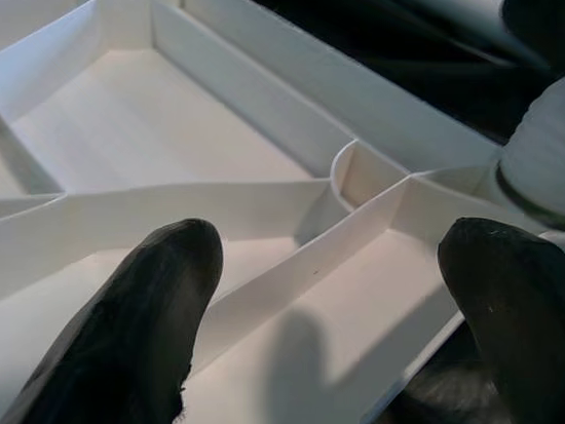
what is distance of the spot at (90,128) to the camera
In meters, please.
0.213 meters
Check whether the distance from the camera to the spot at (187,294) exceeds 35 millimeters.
yes
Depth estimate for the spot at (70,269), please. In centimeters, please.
15.6 centimeters
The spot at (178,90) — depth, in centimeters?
24.5 centimeters
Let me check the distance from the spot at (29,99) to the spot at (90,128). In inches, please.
1.4 inches
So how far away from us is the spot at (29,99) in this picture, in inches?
8.5 inches
